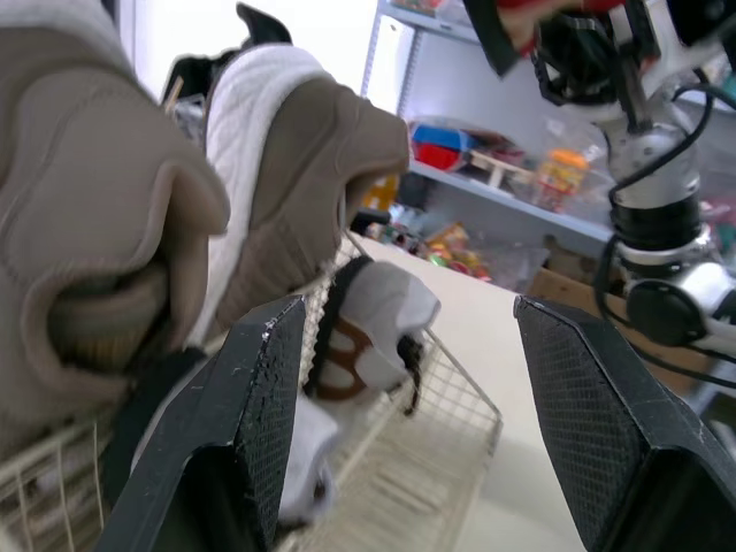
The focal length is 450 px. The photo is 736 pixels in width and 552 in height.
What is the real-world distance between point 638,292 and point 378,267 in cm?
23.8

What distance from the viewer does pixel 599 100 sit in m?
0.28

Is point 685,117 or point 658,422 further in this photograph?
point 685,117

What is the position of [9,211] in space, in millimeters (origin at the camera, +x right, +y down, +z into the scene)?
(-90, -15, 111)

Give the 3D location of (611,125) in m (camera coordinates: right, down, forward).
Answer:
(0.157, -0.097, 0.297)

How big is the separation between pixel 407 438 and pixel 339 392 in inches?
6.31

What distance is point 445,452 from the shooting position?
1.409 ft

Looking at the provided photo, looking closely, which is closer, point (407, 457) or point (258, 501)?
point (258, 501)

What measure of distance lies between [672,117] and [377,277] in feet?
0.72

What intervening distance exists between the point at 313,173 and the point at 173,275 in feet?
0.37

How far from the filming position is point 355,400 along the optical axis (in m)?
0.30

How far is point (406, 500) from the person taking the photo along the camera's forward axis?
0.37 m

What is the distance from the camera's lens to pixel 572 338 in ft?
0.25

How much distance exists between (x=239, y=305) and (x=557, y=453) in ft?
0.73

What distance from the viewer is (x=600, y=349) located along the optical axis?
7.2 cm

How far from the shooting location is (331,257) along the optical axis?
283mm

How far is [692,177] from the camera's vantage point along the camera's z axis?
32.2 cm

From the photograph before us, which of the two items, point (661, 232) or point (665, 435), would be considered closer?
point (665, 435)

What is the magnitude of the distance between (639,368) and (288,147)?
0.21 m

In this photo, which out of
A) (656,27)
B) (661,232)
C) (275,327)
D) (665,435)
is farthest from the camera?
(661,232)

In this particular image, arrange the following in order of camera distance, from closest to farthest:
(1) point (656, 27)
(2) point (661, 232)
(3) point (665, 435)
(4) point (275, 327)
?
(3) point (665, 435) → (4) point (275, 327) → (1) point (656, 27) → (2) point (661, 232)

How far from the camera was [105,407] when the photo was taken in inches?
5.80

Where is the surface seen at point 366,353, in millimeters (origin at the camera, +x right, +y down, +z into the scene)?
(-4, 51, 288)
